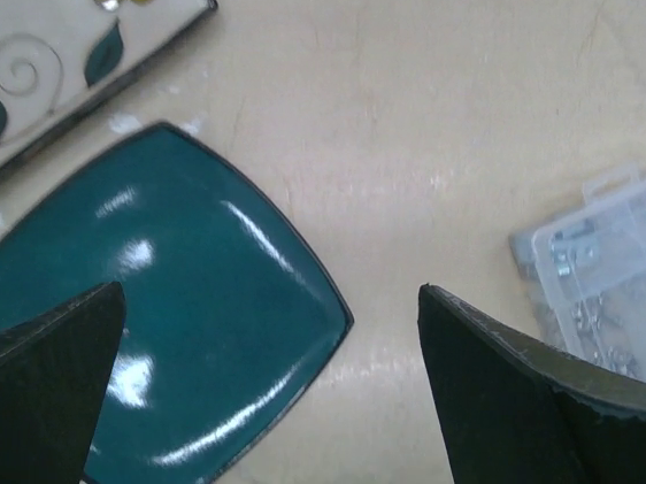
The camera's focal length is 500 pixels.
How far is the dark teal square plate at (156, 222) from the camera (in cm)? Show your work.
Real size ~ 18.5 cm
Edges: (39, 203), (268, 428)
Size in the image = sqrt((268 - 39)**2 + (428 - 203)**2) = 321 px
Depth = focal length * real size / size in the image = 500 * 18.5 / 321 = 28.8 cm
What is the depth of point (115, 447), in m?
0.281
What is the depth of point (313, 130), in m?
0.320
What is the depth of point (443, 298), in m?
0.125
